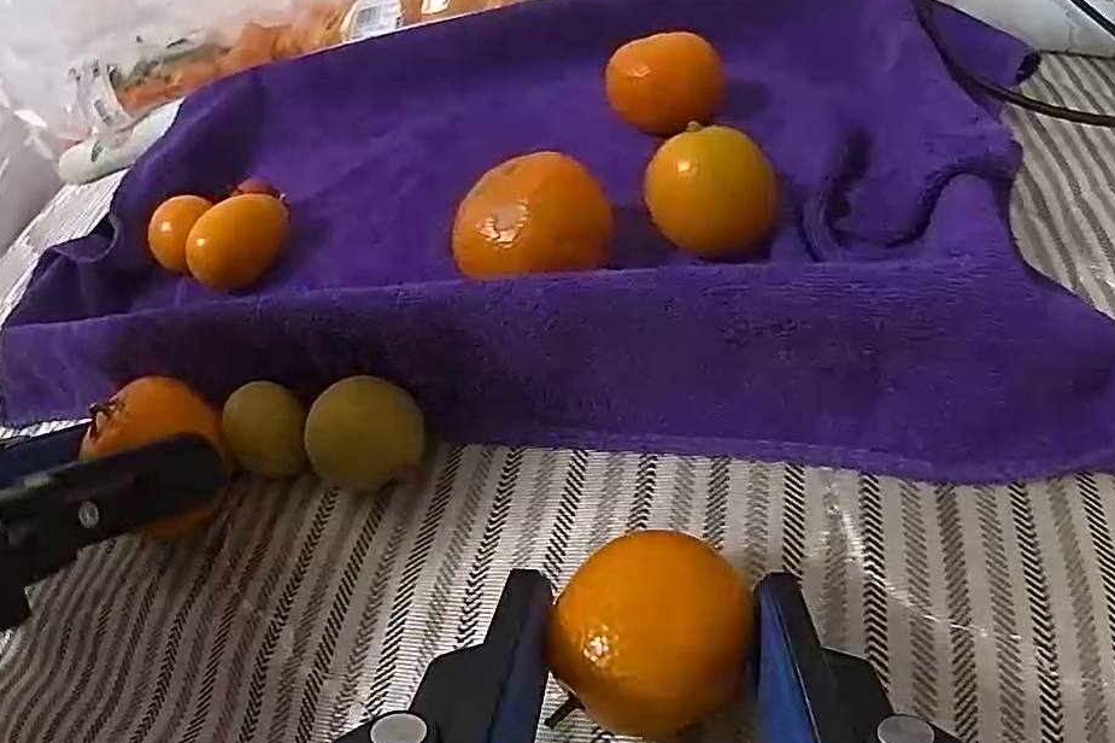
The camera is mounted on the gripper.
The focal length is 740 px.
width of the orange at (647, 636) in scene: 3.1 centimetres
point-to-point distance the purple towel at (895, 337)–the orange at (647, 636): 7.2 centimetres
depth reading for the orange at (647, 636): 10.3 centimetres
